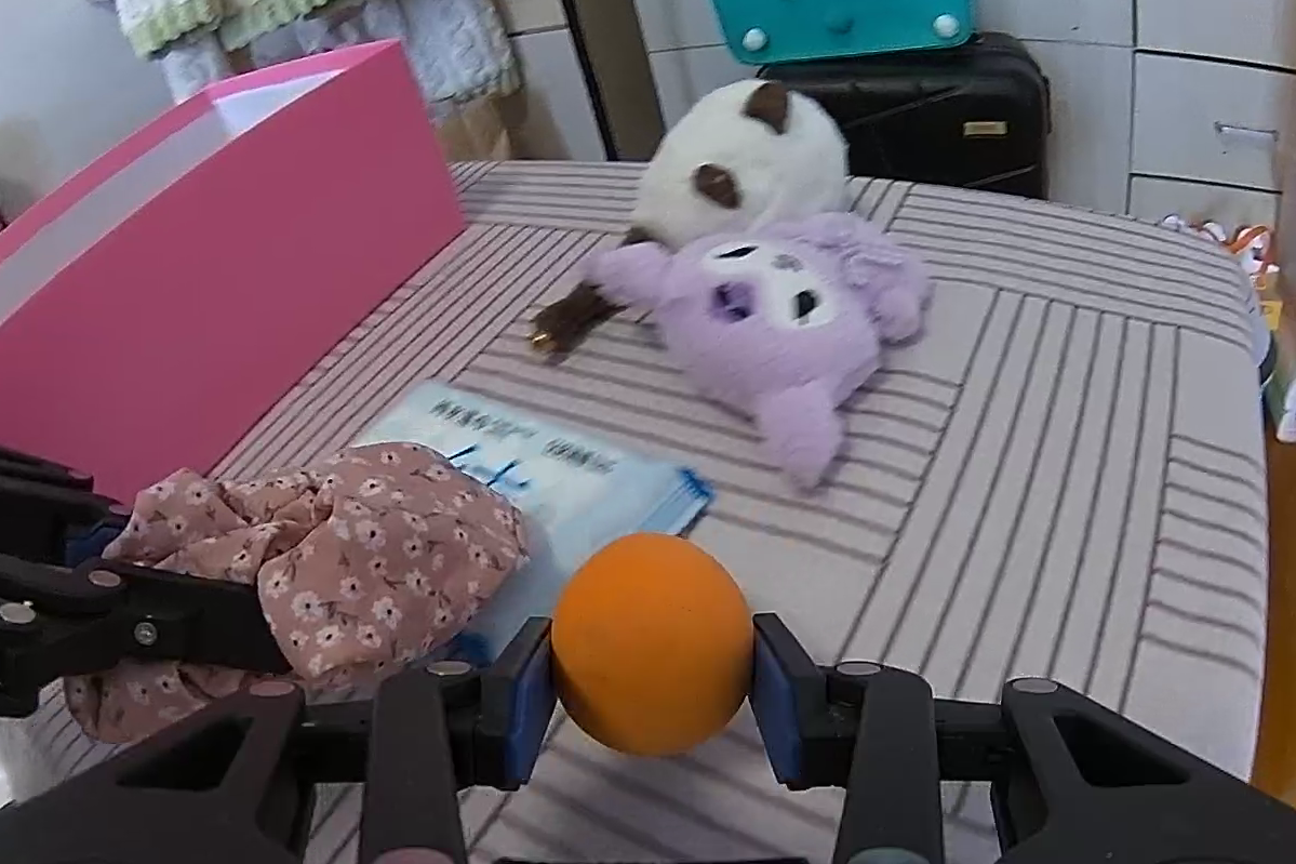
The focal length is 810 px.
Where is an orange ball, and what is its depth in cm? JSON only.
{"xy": [651, 625], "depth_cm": 13.0}
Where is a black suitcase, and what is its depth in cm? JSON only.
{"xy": [963, 113], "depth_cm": 78.2}
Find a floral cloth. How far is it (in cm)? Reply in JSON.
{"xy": [369, 553], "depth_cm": 16.0}
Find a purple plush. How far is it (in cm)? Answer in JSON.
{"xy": [777, 323], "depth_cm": 23.5}
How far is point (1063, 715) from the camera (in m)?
0.08
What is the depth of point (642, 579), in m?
0.14
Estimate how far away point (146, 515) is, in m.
0.15
